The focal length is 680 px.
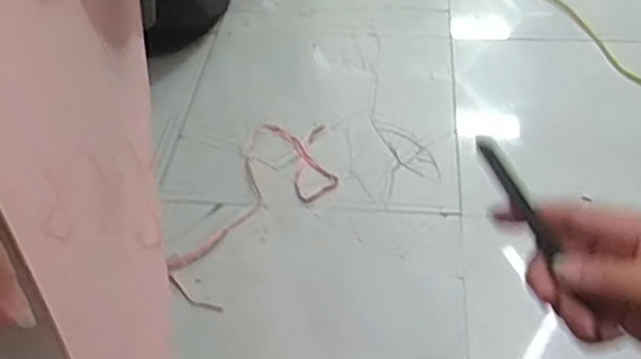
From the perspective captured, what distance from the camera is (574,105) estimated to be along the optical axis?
1514mm

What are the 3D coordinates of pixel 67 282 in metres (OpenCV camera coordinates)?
(-0.376, 0.152, 1.006)

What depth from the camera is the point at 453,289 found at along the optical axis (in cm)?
115.6

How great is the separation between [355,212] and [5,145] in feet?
2.03

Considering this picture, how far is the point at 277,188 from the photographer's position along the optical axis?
4.422 feet

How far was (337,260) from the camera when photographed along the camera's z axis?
4.013 ft

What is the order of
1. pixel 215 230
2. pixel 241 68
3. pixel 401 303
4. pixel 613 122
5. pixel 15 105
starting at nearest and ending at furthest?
pixel 15 105
pixel 401 303
pixel 215 230
pixel 613 122
pixel 241 68

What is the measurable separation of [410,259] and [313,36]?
0.77 m

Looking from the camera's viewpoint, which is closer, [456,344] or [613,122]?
[456,344]

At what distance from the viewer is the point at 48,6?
1.03 meters

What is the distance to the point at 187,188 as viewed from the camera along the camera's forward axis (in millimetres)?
1351

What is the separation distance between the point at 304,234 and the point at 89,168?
40.4cm

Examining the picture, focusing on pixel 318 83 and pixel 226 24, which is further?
pixel 226 24

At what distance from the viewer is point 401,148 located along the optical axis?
1428 millimetres

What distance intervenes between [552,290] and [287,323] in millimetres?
761

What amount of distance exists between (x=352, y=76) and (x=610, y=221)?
1.22 m

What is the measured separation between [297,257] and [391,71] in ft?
1.84

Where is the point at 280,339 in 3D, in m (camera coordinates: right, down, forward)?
(-0.065, 0.261, 1.106)

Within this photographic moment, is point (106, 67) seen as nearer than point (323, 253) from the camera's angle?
Yes

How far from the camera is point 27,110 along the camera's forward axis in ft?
3.41

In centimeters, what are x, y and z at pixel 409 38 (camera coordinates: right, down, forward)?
(21.8, -34.6, 166.3)

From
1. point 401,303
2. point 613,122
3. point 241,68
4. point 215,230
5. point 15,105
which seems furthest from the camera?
point 241,68

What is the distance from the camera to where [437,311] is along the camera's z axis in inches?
44.83
